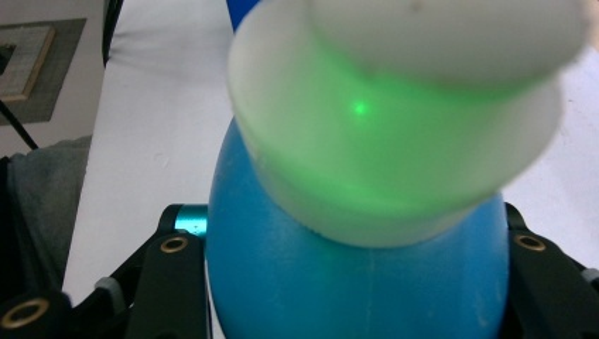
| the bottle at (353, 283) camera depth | 6 centimeters. |
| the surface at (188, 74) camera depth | 31 centimeters. |
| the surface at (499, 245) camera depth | 7 centimeters. |
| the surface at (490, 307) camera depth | 6 centimeters. |
